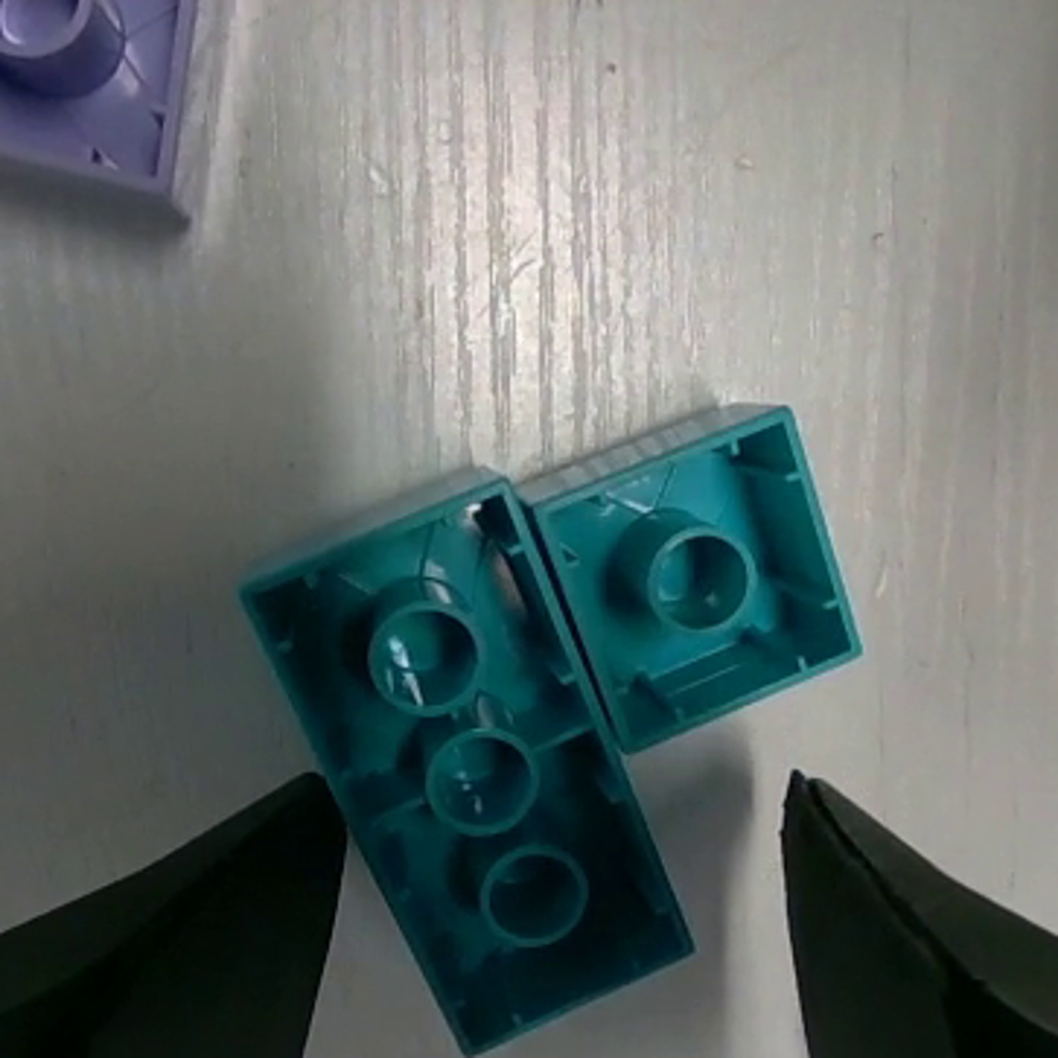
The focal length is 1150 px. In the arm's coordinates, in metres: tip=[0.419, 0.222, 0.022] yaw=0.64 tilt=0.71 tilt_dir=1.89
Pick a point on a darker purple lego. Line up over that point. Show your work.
Darker purple lego: at (45, 62)
Spot straight below the gripper: (558, 803)
Offset right in the picture: about -0.052 m
Offset up in the picture: about 0.080 m
Picture right, in the arm's axes = (cos(yaw), sin(yaw)) = (cos(0.64), sin(0.64)) = (0.802, 0.597)
Picture up, in the arm's axes = (-sin(yaw), cos(yaw)) = (-0.597, 0.802)
Move = offset right * picture right + offset up * picture up = -0.052 * (0.802, 0.597) + 0.080 * (-0.597, 0.802) = (-0.089, 0.033) m
Target = tip + move = (0.419, 0.222) + (-0.089, 0.033) = (0.330, 0.255) m
Length of the move = sqrt((-0.089)^2 + 0.033^2) = 0.095 m
Lined up already (within 0.02 m)? 0.095 >= 0.02, so no
